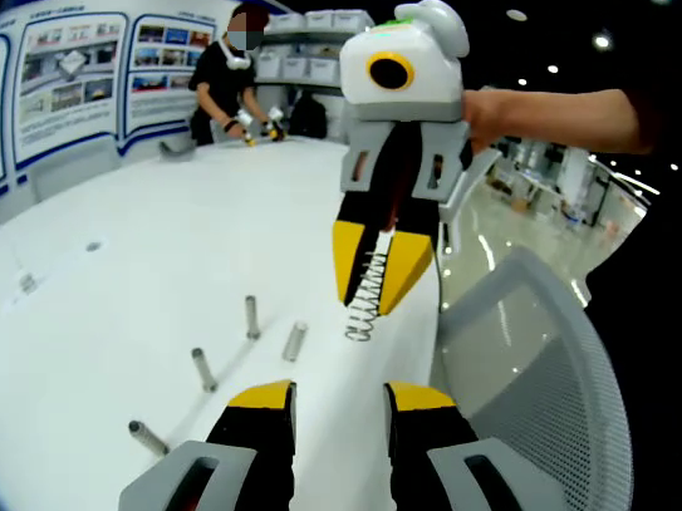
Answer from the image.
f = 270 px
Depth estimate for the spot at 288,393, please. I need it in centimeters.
Approximately 9.2 centimeters
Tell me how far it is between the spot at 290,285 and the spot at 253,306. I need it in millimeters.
Approximately 120 millimeters
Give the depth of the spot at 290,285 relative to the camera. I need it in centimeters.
Approximately 37.7 centimeters
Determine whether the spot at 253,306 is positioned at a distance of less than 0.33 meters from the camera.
Yes
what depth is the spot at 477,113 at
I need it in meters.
Approximately 0.169 meters
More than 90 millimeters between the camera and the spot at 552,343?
Yes
